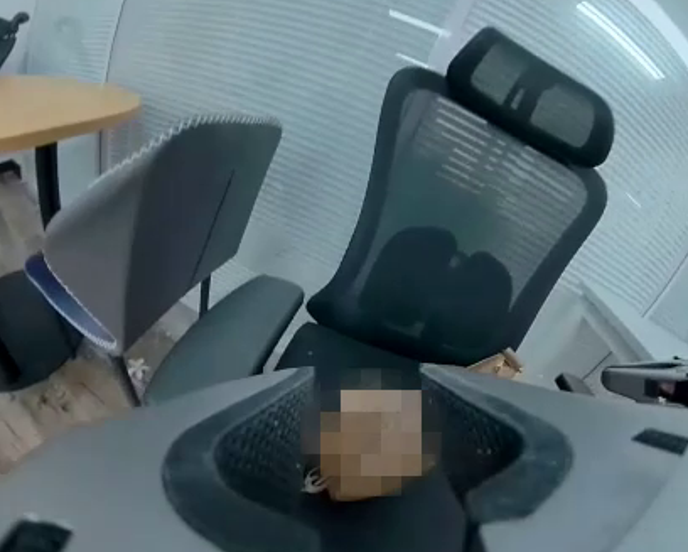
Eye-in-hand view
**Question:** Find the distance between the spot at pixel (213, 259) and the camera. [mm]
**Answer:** 532 mm.

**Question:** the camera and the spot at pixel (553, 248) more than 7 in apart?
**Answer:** Yes.

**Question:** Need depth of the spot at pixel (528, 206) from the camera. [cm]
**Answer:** 40.9 cm.

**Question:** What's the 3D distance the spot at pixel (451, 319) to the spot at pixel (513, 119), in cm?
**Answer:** 42.6 cm.

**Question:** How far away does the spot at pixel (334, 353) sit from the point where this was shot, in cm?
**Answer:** 52.0 cm.

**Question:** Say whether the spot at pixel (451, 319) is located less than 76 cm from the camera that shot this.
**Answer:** Yes.

